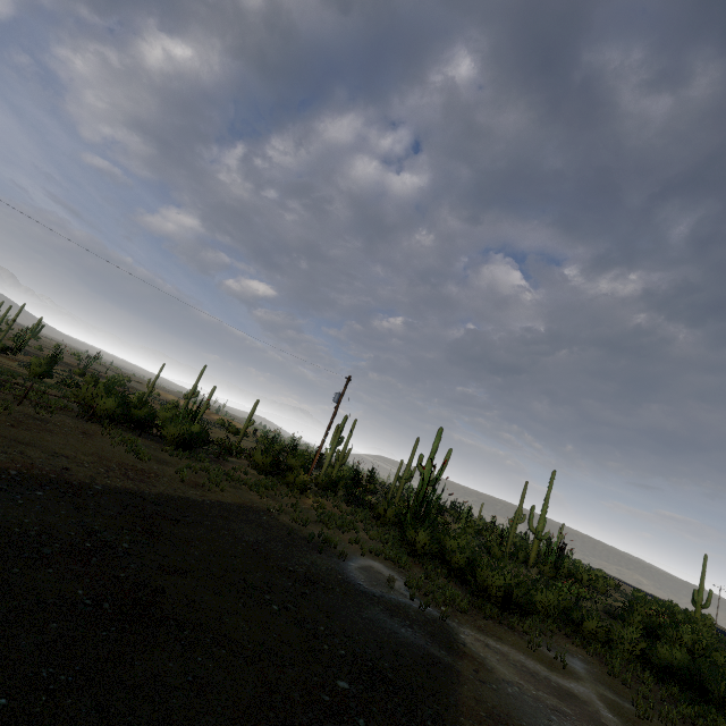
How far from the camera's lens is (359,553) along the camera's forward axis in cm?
1457

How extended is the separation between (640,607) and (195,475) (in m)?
36.0

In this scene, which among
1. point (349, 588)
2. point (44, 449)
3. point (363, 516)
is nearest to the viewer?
point (349, 588)

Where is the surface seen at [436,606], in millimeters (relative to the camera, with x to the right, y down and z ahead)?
(2360, 7850, 11711)

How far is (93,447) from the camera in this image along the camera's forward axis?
1322cm

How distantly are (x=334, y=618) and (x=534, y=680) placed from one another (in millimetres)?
5782

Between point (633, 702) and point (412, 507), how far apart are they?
50.4 ft

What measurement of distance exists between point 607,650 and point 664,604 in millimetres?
51163

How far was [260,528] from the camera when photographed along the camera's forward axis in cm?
1212

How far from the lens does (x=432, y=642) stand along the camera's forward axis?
863 cm

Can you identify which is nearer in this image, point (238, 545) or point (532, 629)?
point (238, 545)

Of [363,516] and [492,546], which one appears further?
[492,546]

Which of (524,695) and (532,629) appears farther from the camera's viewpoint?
(532,629)

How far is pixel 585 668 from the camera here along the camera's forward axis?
39.2 feet

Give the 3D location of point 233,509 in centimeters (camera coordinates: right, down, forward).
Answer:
(-463, 523, 1293)

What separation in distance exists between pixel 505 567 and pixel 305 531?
7.99 m

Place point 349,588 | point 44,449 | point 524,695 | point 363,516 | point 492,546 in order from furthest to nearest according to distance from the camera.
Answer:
1. point 492,546
2. point 363,516
3. point 44,449
4. point 349,588
5. point 524,695

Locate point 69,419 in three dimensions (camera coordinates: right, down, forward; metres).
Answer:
(-12.58, 2.41, 15.57)

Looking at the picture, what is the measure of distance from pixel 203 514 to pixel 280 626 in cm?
562

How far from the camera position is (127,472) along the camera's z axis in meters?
12.1

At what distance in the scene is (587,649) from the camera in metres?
13.8

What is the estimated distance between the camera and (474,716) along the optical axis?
6211mm

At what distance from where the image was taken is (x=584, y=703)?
894 centimetres
